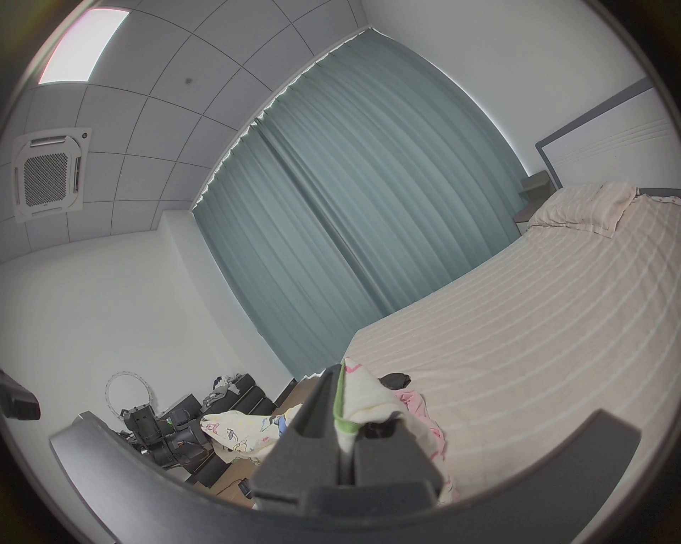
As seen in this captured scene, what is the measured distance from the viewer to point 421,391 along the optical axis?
52.7cm

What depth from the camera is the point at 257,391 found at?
1.76 metres

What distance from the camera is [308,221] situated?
168.7cm

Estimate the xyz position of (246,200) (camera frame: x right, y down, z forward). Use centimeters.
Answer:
(-105.6, -81.4, 185.9)

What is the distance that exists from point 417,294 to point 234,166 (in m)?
2.46

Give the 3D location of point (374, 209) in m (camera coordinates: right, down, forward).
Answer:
(0.283, -0.526, 1.480)

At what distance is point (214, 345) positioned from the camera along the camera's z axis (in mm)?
1928

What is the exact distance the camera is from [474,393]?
38.3 cm

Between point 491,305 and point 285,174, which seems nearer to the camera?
point 491,305

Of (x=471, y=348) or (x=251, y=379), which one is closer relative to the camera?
(x=471, y=348)

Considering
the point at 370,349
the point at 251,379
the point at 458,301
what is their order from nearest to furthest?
the point at 458,301 < the point at 370,349 < the point at 251,379

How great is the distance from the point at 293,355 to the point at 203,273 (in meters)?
1.53

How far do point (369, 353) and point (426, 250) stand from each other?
93.6cm

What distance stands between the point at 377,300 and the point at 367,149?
1.33 meters

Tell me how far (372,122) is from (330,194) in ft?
2.49

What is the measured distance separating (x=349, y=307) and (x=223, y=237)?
179.2cm

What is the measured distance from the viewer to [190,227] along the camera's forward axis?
209.8 centimetres

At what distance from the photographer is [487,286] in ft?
2.61

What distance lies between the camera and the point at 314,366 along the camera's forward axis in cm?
208.8

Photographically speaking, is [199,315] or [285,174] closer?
[285,174]

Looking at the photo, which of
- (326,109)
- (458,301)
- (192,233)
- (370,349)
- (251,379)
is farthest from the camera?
(192,233)

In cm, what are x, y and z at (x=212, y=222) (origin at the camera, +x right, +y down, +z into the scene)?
(-171.1, -66.6, 210.9)

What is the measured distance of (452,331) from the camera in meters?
0.71
